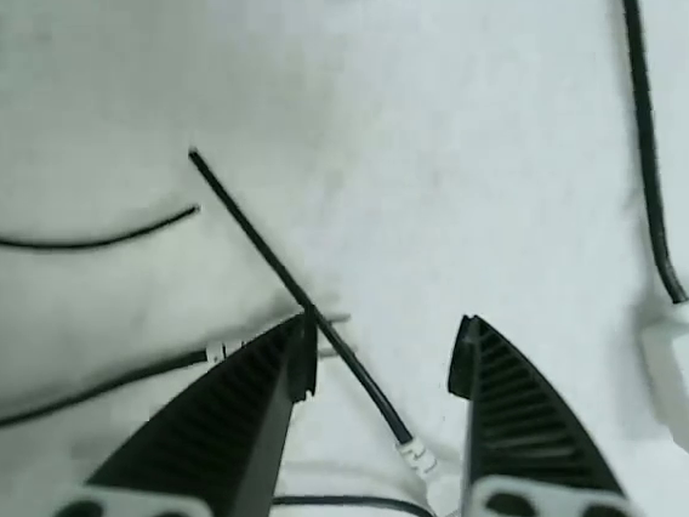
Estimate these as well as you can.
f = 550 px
**how far away is the plug at (421, 460) from the camera in this shot
Report lengths in cm.**
20.2 cm

**Can you estimate how far the spot at pixel (61, 287) is from the plug at (421, 460) (cm)?**
14.2 cm

**Measure how far the spot at pixel (673, 321) and the spot at pixel (188, 282) are from each other. Report lengths in cm.**
17.0 cm

**Which is farther away in this picture, the spot at pixel (290, 354) or the spot at pixel (188, 282)?**
the spot at pixel (188, 282)

**What's the depth to the spot at pixel (285, 177) (cm)?**
18.7 cm

